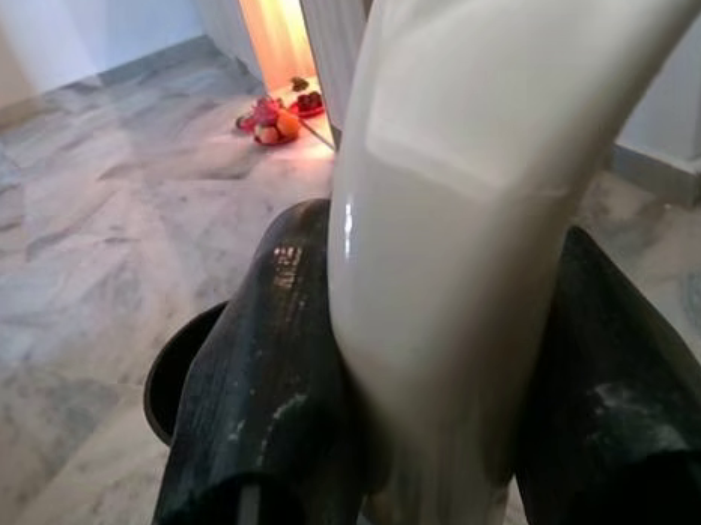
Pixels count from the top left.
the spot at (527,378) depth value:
68 mm
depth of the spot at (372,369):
65 mm
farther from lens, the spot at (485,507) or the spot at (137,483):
the spot at (137,483)
